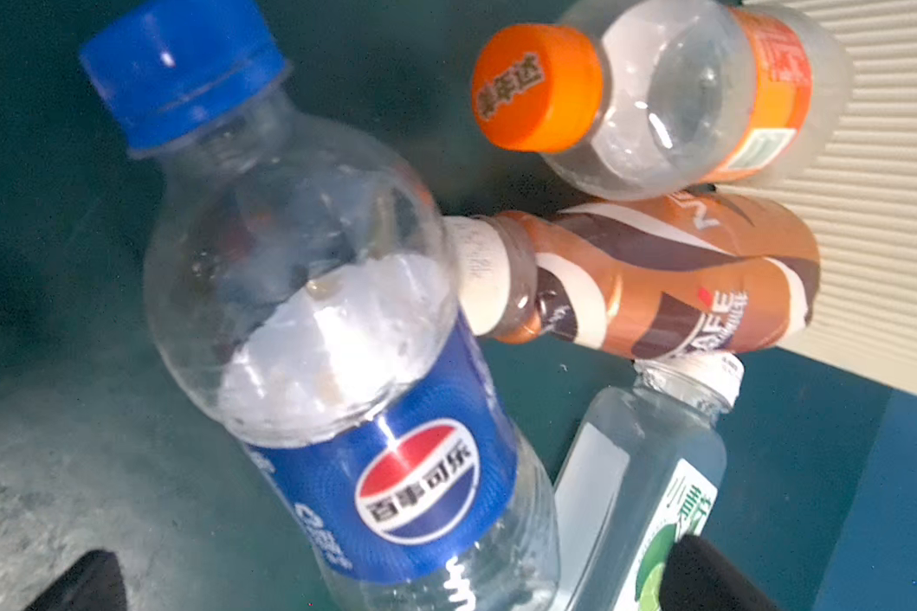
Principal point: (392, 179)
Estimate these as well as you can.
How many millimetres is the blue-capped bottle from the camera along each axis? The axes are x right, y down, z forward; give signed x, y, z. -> -12, 17, 98
